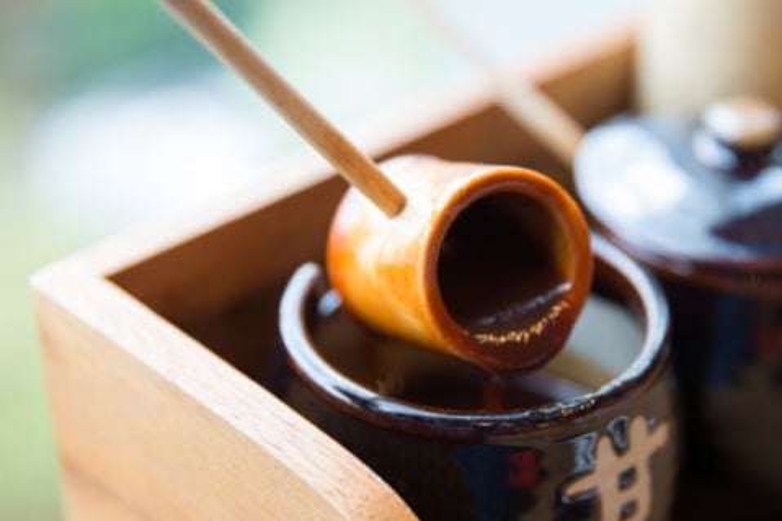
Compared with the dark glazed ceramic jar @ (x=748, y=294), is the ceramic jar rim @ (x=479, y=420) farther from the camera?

No.

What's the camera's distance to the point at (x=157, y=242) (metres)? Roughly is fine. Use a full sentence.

Measured from the camera, the point at (x=157, y=242) is 0.46 metres away.

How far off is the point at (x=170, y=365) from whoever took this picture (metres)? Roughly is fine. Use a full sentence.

In camera coordinates, the point at (x=170, y=365) has a depth of 0.42 metres.

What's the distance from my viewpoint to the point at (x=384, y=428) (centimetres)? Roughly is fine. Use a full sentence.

The distance from the camera to the point at (x=384, y=428) is 41 centimetres.

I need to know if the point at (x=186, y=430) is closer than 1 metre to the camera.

Yes.

